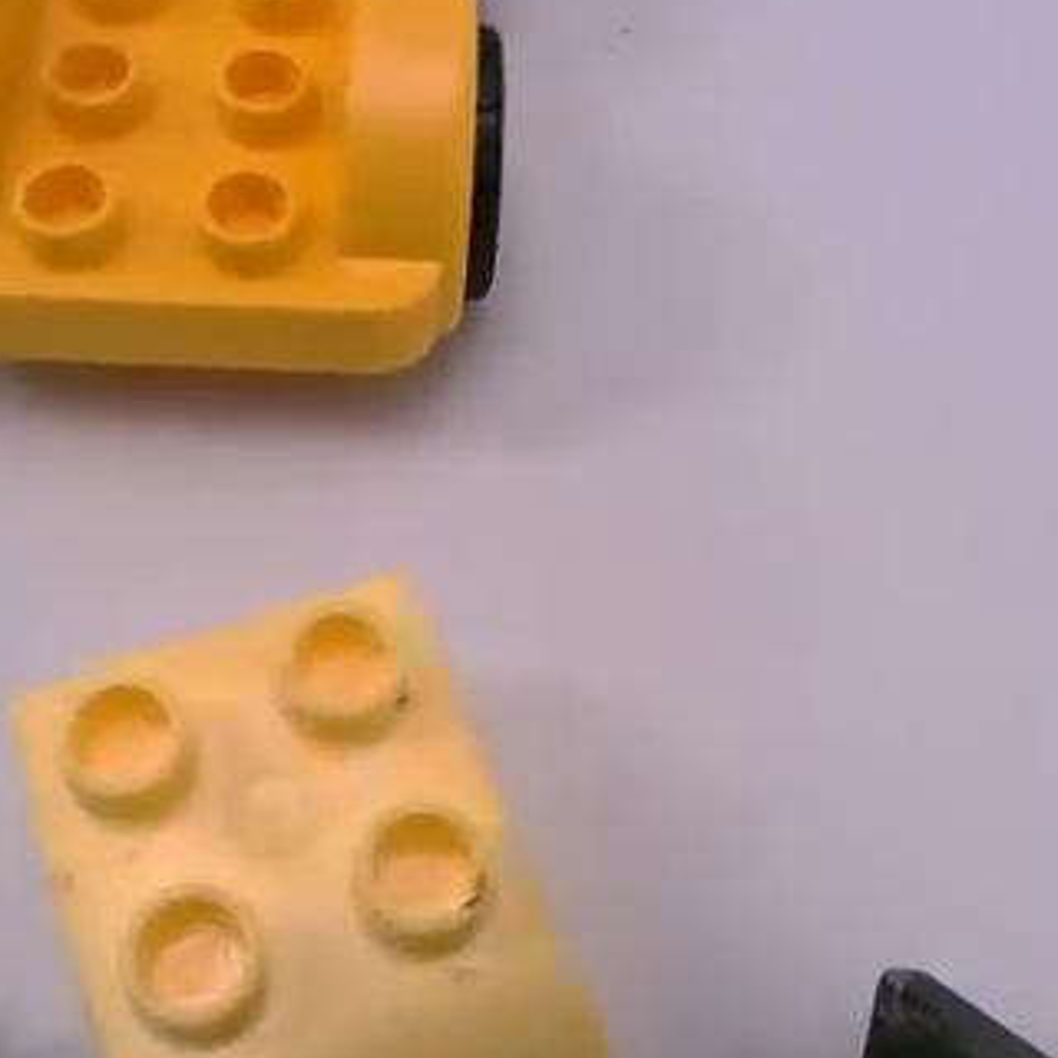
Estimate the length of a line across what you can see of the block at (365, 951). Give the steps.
Actual size ≈ 3.1 cm
Edge pixels: (94, 1042), (539, 894)
Size in the image = sqrt((539 - 94)^2 + (1042 - 894)^2) = 469 px
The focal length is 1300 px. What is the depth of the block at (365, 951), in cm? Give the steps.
Depth = focal length * actual size / size in the image = 1300 * 3.1 / 469 = 8.6 cm
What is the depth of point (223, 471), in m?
0.13
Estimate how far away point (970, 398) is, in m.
0.14
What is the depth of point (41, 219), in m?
0.12
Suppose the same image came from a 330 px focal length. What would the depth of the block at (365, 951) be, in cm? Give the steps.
Depth = focal length * actual size / size in the image = 330 * 3.1 / 469 = 2.2 cm
